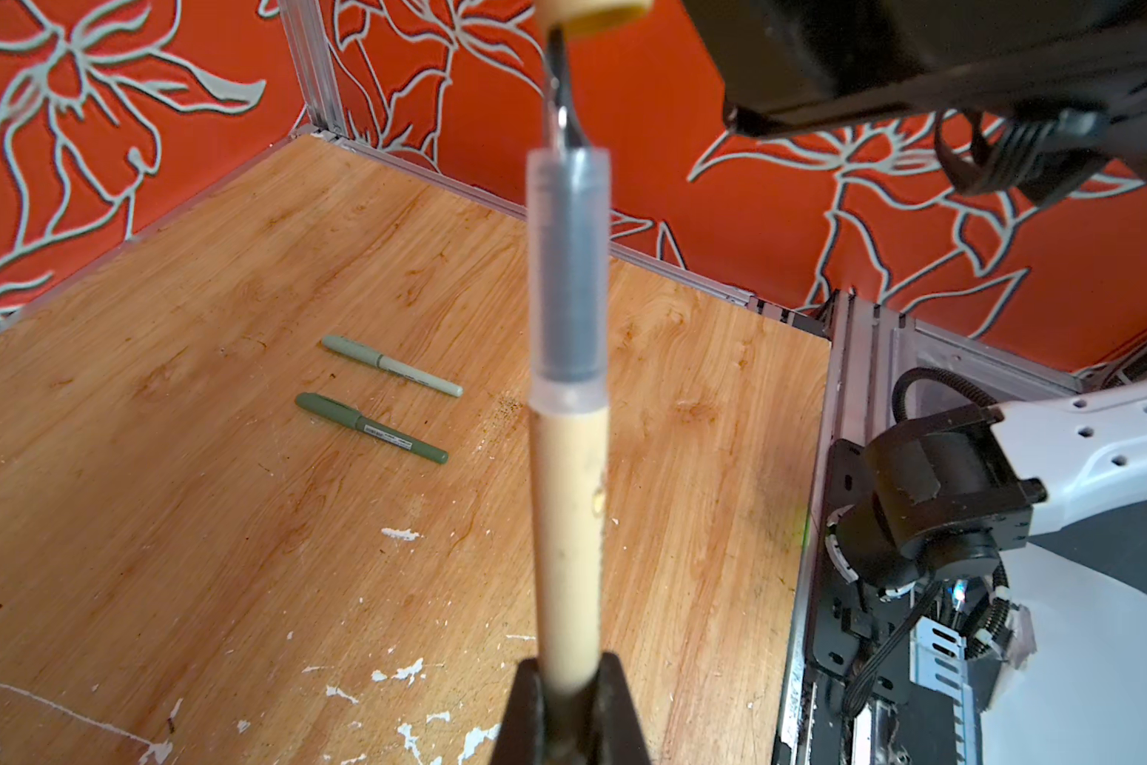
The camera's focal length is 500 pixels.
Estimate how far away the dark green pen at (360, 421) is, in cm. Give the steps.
True size ≈ 14.3 cm
Opposite edges: (297, 396), (447, 457)
Size in the image = √((447 - 297)² + (457 - 396)²) = 162 px
Distance from the camera = focal length × true size / size in the image = 500 × 14.3 / 162 = 44.1 cm
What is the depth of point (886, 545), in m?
0.351
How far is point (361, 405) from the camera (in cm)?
44.3
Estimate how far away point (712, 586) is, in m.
0.384
